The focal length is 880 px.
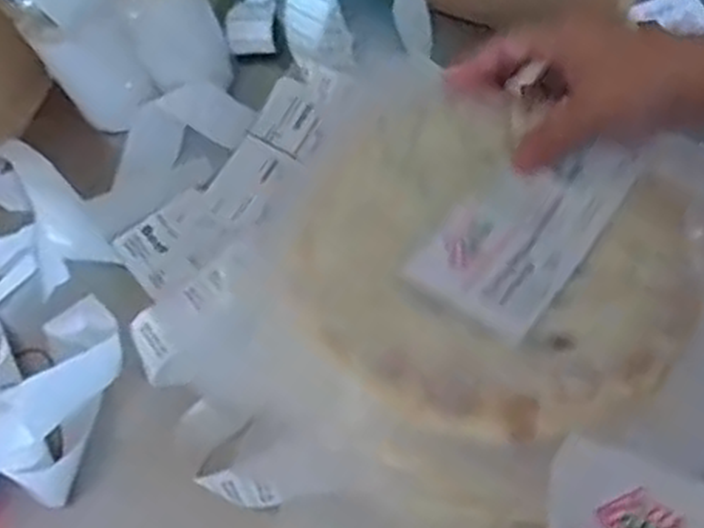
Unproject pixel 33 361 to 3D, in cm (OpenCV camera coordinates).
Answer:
(-21.3, 6.5, 63.3)

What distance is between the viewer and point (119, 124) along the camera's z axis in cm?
67.9

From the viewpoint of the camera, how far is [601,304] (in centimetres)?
39.1

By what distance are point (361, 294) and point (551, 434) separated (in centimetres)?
10.3

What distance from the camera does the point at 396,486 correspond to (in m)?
0.50

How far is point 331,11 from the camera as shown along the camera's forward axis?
683mm

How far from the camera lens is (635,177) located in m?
0.43

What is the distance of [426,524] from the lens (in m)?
0.49

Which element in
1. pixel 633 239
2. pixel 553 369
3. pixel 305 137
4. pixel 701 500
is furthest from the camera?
pixel 305 137

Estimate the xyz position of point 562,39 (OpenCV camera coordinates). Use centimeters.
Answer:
(10.7, -11.5, 43.3)

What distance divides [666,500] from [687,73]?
203 mm

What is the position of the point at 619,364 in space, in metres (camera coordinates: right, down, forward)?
(0.116, 0.044, 0.373)

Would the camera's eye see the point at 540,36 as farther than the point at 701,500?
Yes

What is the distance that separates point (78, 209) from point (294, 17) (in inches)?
8.35

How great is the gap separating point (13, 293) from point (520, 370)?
0.41 meters

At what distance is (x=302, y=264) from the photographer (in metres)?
0.41

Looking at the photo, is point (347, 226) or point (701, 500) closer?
point (701, 500)

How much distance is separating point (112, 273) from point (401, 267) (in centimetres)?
30.0

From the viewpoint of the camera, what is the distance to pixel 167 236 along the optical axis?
2.092 feet

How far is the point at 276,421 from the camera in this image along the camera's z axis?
0.54 meters

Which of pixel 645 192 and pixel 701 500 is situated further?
pixel 645 192

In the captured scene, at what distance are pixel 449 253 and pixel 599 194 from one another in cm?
8.3

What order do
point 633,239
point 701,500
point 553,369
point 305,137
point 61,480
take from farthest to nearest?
point 305,137 → point 61,480 → point 633,239 → point 553,369 → point 701,500
